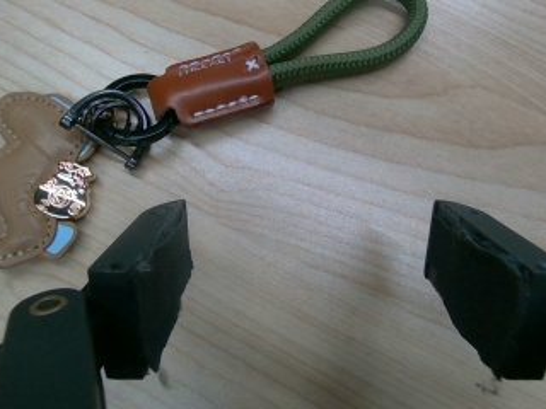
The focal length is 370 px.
<question>From where this photo was taken, how far away is pixel x=487, y=144? Roughly is fine.</question>
<answer>0.13 m</answer>
<question>What's the spatial distance between pixel x=333, y=125 and pixel x=487, y=144? Roughly is fine.</question>
<answer>0.06 m</answer>
<question>Where along the depth axis is pixel x=389, y=350, counting from the camera? Roughly is fine.</question>
<answer>0.12 m</answer>
<question>What's the camera's distance to pixel x=422, y=258? Roughly is fine.</question>
<answer>0.12 m</answer>
<question>What is the distance between pixel x=422, y=258 and pixel x=389, y=350, measured point to point? Roughly is fine.</question>
<answer>0.03 m</answer>
